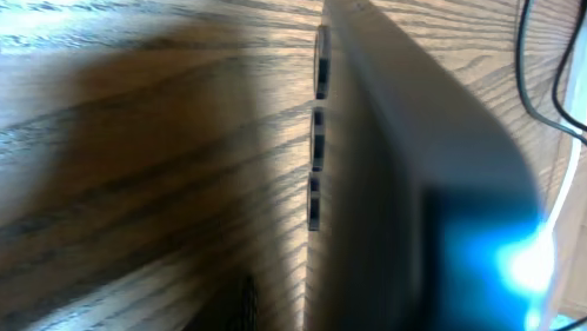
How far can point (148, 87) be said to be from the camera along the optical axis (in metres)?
0.09

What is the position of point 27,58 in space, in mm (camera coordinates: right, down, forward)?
(-49, -20, 69)

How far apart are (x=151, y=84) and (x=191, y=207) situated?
3.4 cm

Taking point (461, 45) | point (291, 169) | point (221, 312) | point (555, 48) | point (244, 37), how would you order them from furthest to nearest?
point (555, 48) > point (461, 45) > point (291, 169) > point (244, 37) > point (221, 312)

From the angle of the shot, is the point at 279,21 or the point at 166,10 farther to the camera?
the point at 279,21

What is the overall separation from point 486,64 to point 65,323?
23.2 centimetres

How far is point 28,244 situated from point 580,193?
31.70 inches

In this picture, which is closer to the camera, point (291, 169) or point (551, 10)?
point (291, 169)

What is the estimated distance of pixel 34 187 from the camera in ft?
0.25

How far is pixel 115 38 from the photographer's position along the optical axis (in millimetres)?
78

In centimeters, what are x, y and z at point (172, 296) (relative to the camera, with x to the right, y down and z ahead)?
(-3.3, 3.5, 10.4)

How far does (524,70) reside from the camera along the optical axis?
0.897 ft

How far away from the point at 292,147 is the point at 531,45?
24.1cm

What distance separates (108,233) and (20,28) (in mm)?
45

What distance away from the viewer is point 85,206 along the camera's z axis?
8.2 cm

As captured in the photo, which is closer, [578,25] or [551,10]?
[551,10]

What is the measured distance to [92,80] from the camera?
0.254 ft

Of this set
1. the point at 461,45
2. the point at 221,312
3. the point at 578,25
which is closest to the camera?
the point at 221,312

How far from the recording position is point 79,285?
8.6cm

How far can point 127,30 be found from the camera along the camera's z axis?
79 millimetres

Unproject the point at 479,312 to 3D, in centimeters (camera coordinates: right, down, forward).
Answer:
(1.8, 1.4, 3.6)

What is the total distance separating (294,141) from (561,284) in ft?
2.90

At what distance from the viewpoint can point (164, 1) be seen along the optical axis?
8.3 cm
